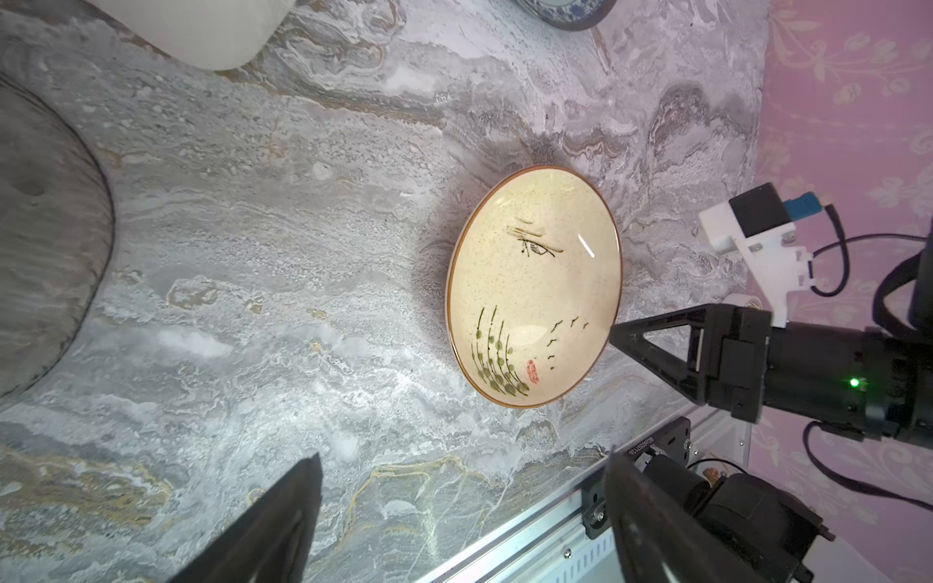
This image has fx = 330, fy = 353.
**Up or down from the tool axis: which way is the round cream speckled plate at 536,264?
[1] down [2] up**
1

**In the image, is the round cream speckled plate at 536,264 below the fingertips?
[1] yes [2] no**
2

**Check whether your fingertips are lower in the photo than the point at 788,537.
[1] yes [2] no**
2

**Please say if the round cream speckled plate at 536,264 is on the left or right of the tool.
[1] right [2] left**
1

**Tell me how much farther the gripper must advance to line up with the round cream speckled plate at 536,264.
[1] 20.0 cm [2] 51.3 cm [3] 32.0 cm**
1

